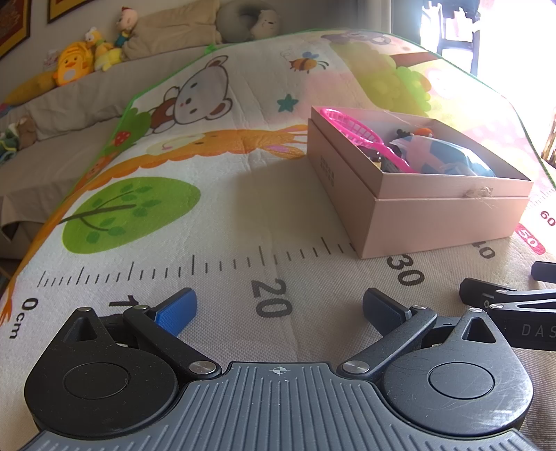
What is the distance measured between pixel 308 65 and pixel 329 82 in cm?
6.6

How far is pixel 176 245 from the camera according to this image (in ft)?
0.638

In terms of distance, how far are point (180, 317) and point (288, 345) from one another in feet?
0.194

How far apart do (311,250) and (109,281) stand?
0.504ft

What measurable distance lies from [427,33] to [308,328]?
358.1 centimetres

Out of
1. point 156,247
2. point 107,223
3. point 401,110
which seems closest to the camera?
point 156,247

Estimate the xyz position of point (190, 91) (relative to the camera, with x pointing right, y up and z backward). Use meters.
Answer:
(-0.231, 0.359, -0.585)

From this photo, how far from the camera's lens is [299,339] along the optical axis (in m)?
0.134

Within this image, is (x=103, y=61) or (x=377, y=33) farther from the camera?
(x=103, y=61)

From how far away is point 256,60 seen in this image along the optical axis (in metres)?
0.519

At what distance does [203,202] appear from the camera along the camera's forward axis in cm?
24.4

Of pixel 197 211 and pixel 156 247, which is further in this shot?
pixel 197 211

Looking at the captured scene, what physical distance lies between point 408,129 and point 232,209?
27.0cm

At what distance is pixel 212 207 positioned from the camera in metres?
0.237

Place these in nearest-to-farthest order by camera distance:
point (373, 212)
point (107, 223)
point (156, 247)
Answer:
point (373, 212), point (156, 247), point (107, 223)

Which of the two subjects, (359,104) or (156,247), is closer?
(156,247)

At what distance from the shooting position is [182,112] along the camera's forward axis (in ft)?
1.898

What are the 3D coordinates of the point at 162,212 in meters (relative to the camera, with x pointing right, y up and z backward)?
(-0.111, 0.015, -0.231)

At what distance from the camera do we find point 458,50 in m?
1.826

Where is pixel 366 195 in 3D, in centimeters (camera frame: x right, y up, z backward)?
(5.7, 2.2, -16.3)

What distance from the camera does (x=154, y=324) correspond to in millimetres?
78

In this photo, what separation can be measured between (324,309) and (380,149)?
0.174 m

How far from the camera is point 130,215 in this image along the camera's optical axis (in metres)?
0.229
